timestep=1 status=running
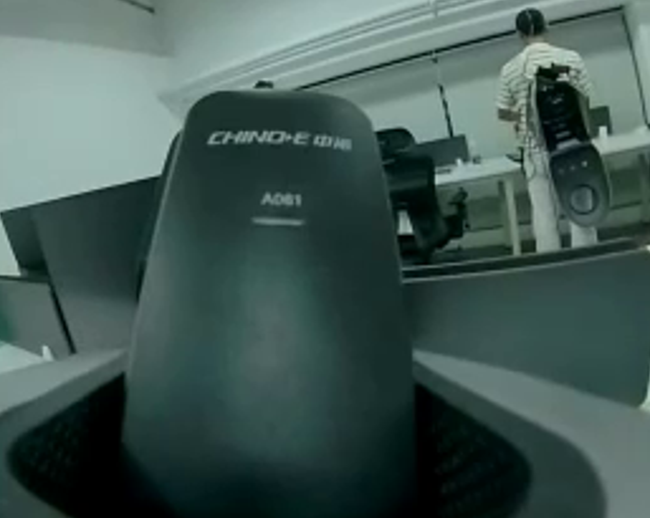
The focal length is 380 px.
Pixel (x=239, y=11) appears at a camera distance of 11.0 ft.
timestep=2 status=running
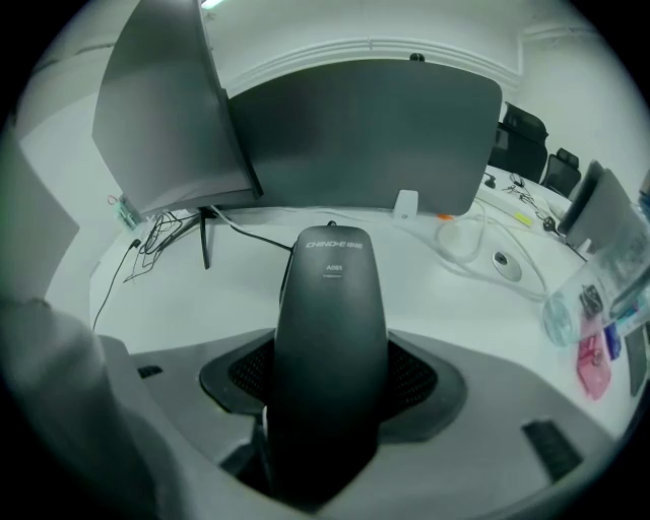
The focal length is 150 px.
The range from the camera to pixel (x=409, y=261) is 0.7 ft.
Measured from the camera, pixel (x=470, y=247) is 0.7 ft away.
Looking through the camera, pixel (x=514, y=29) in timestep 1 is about 9.4 ft away.
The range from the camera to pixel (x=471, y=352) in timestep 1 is 1.8 ft.
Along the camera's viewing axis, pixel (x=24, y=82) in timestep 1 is 7.2 ft out.
